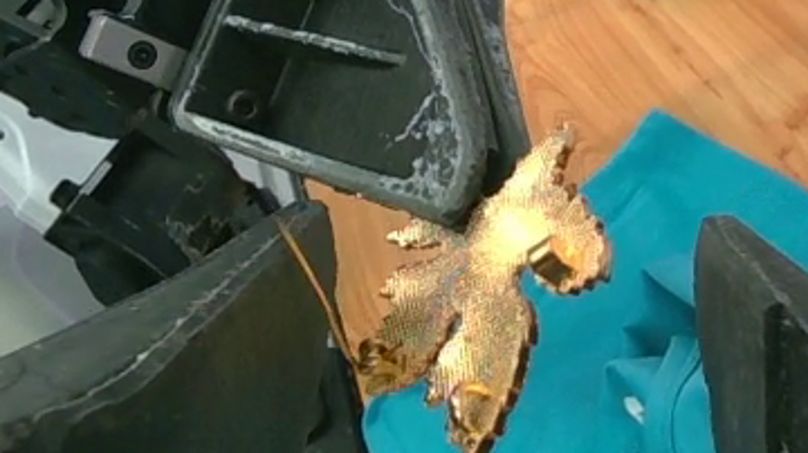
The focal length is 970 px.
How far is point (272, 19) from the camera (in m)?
0.20
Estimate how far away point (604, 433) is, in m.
0.38
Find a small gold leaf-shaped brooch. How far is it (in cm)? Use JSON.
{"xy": [483, 290], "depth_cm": 13.5}
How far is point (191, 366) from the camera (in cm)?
9.0
